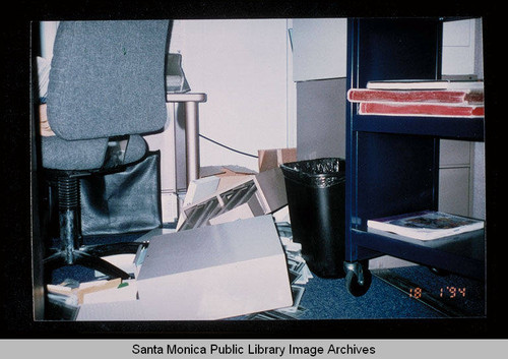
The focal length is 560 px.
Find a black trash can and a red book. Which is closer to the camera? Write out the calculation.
Black trash can: at (318, 212), depth ≈ 184.0 cm
Red book: at (417, 96), depth ≈ 153.6 cm
Compare the depths: 153.6 < 184.0
Closer: red book
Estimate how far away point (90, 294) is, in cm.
157.6
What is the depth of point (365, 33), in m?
1.65
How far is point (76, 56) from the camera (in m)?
1.59
